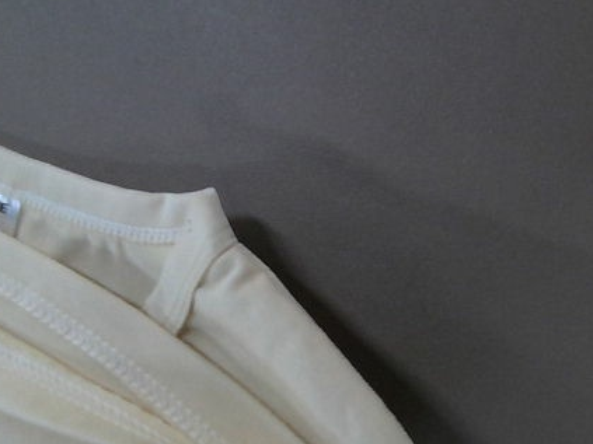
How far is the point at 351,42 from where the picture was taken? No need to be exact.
20 centimeters.
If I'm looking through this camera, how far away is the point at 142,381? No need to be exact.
It's 20 centimeters away.
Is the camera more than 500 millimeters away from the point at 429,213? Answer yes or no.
No
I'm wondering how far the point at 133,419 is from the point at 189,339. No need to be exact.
approx 3 centimeters
